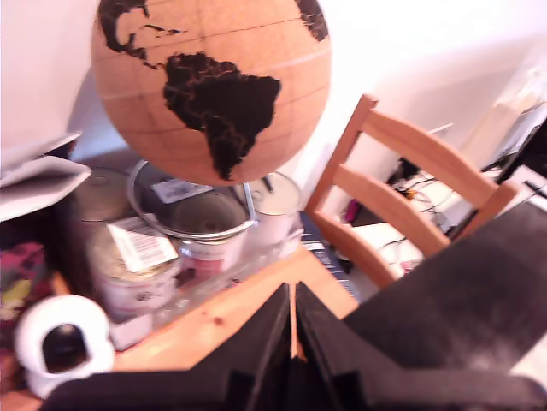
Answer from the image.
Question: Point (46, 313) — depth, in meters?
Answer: 0.404 m

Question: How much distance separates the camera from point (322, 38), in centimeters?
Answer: 35.4 cm

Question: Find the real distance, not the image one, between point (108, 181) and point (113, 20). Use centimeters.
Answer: 28.6 cm

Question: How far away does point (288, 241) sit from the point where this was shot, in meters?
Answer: 0.661 m

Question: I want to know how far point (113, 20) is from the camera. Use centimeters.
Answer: 31.5 cm

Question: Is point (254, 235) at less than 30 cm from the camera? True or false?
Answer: False

